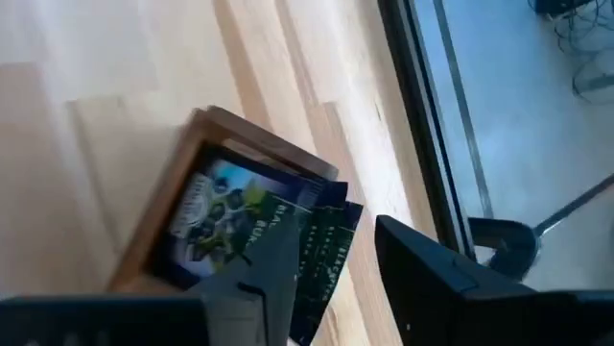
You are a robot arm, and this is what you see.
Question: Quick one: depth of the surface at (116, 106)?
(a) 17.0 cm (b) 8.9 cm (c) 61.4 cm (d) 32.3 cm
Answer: (a) 17.0 cm

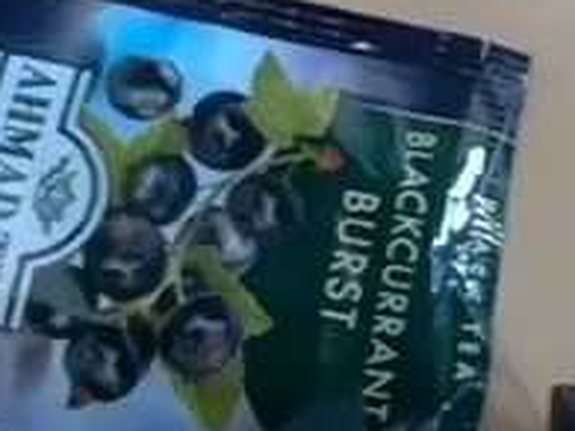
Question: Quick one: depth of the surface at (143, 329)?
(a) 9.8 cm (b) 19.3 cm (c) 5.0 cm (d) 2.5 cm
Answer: (a) 9.8 cm

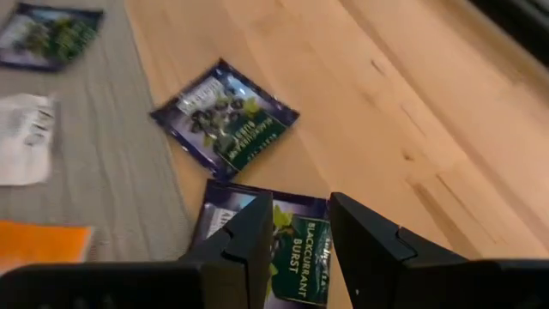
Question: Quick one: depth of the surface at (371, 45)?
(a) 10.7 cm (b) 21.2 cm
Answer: (b) 21.2 cm

